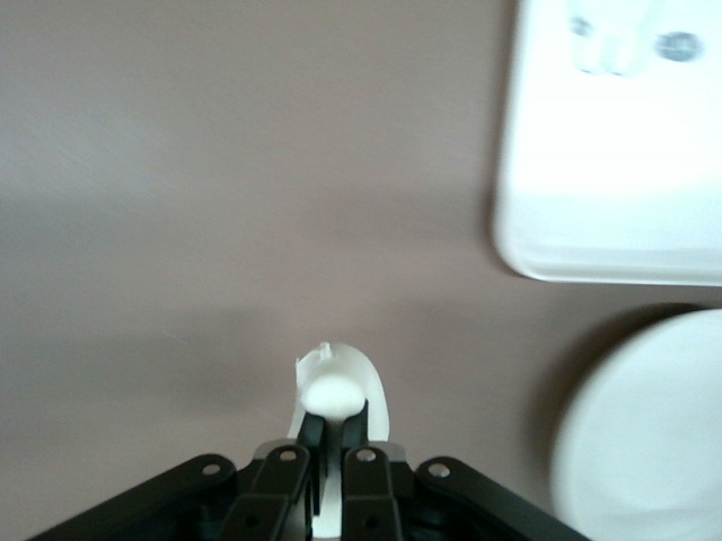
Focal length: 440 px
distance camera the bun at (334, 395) About 141 millimetres.
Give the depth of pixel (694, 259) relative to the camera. Roughly 282 millimetres.
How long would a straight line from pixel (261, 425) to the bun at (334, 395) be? Approximately 152 millimetres.
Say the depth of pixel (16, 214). Pixel (16, 214) sits about 229 millimetres away.
